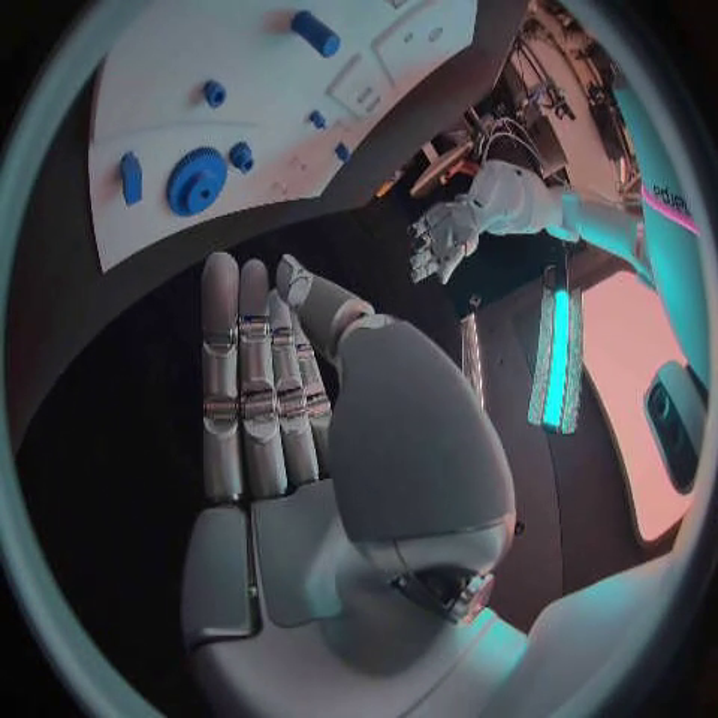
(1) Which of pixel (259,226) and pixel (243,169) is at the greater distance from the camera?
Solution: Ranking pixel (259,226) and pixel (243,169) by depth, the farther comes out as pixel (259,226).
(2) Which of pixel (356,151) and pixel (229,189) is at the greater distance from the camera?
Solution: Ranking pixel (356,151) and pixel (229,189) by depth, the farther comes out as pixel (356,151).
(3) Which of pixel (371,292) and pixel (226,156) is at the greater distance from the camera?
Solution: Ranking pixel (371,292) and pixel (226,156) by depth, the farther comes out as pixel (371,292).
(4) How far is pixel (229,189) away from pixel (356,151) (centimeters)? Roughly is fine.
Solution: In the real scene, pixel (229,189) and pixel (356,151) are separated by 27 cm, point to point.
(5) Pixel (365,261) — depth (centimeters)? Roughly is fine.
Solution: Measured from the camera, pixel (365,261) is 128 cm away.
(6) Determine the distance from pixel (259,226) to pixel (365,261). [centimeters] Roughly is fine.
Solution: The distance separating pixel (259,226) and pixel (365,261) is roughly 105 cm.
